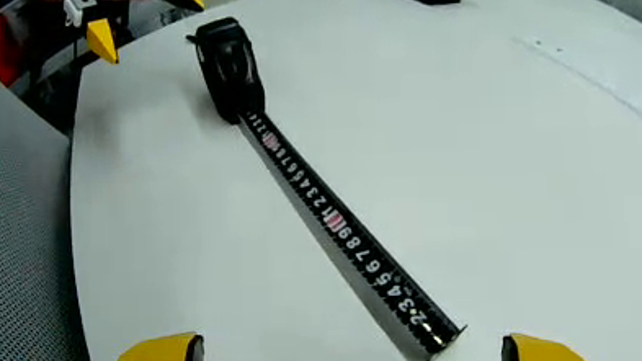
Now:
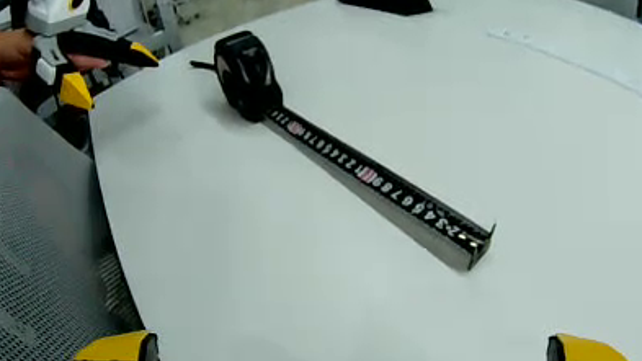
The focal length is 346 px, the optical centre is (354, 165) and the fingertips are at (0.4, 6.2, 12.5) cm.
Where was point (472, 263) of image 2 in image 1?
[430, 358]
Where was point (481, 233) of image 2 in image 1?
[449, 327]
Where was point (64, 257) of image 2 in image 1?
[28, 253]
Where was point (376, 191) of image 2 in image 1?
[340, 246]
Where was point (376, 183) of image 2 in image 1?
[343, 235]
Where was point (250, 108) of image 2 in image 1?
[226, 109]
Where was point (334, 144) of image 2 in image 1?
[306, 172]
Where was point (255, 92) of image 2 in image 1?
[233, 91]
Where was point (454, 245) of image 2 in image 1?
[414, 338]
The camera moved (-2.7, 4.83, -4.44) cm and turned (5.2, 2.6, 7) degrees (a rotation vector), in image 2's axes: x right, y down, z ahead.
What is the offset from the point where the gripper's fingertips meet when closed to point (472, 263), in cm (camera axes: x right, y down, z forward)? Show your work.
In image 1: (430, 358)
Lens distortion: too large to triangulate
Estimated depth ≈ 19.5 cm
Right of the camera ≈ 7.2 cm
Down from the camera ≈ 5.9 cm
From the fingertips = (right, down, depth) - fingertips = (7.2, 5.9, 19.5) - (0.4, 6.2, 12.5) = (6.8, -0.3, 7.0) cm
Between the fingers? no
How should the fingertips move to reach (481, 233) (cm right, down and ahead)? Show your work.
In image 1: (449, 327)
Lens distortion: large, but it has little effect on this depth
Corrected for the turn = (449, 327) rotated by (-5.2, -2.6, -7) degrees = (458, 352)
Parallax in y = 352 - 233 = 119 px
Pixels from centre = 352 - 165 = 187 px
Depth = (focal length * move down - pixels from centre * move ahead) / parallax = (346 * 4.83 - 187 * (-4.44)) / 119 = (1671.18 - (-830.28)) / 119 = 2501.46 / 119 = 21.0 cm
Right of the camera ≈ 8.2 cm
Down from the camera ≈ 4.4 cm
From the fingertips = (right, down, depth) - fingertips = (8.2, 4.4, 21.0) - (0.4, 6.2, 12.5) = (7.8, -1.8, 8.5) cm
Between the fingers? no
